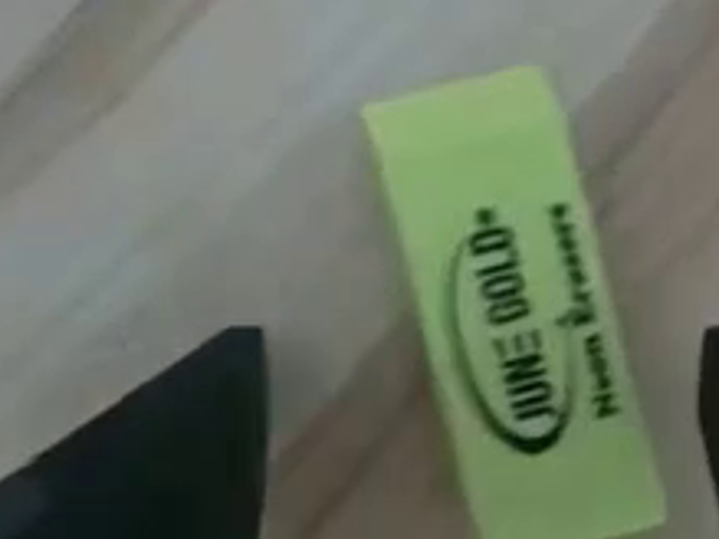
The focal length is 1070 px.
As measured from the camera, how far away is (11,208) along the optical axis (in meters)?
0.108

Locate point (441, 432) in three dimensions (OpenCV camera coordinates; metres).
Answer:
(0.009, 0.017, 0.111)

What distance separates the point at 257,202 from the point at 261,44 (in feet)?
0.054

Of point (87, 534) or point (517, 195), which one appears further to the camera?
point (517, 195)

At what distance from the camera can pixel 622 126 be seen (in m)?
0.112

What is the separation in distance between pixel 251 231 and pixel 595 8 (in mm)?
44

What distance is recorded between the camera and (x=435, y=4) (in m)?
0.110

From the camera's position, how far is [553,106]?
0.110 m

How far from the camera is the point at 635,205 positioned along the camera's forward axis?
0.112m

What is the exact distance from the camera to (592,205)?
0.367 ft

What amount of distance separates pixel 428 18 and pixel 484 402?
0.132ft

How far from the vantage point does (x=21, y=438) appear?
108 millimetres

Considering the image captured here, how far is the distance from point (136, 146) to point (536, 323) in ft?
0.147

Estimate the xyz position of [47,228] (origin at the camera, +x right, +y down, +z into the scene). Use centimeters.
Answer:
(-3.1, -0.4, 10.8)

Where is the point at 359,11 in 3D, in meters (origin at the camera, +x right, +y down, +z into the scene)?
(0.000, -0.027, 0.110)

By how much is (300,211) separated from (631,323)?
37 mm

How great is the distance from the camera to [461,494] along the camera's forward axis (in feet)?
0.365

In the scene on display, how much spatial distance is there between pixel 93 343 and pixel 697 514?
6.5cm

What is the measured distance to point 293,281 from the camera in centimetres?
11.0
